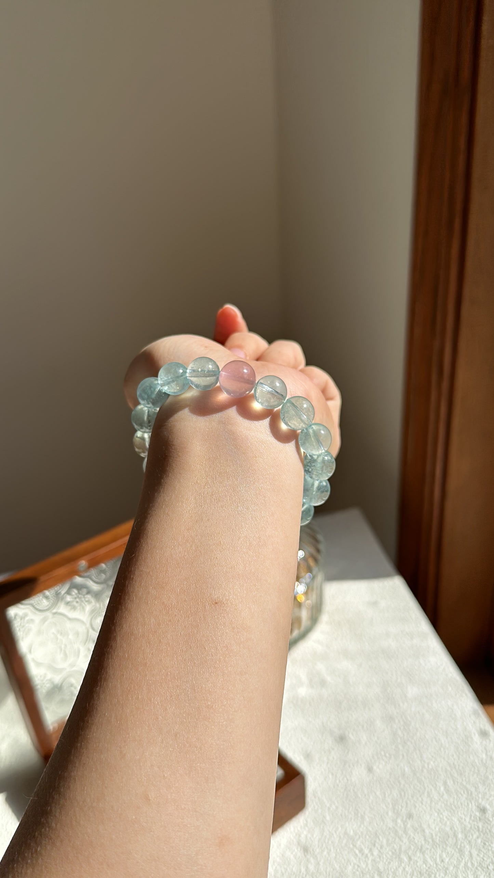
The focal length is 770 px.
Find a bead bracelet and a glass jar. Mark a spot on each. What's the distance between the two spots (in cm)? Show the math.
Bead bracelet: at (239, 388), depth ≈ 25.2 cm
Glass jar: at (308, 583), depth ≈ 37.7 cm
Offset in the image plane ≈ 9.3 cm
Depth offset = 37.7 − 25.2 = 12.5 cm
Distance = √(offset in the image plane² + depth offset²) = √(9.3² + 12.5²) = 15.6 cm
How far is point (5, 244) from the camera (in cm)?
49.9
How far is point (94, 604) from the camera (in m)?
0.32
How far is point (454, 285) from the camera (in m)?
0.35
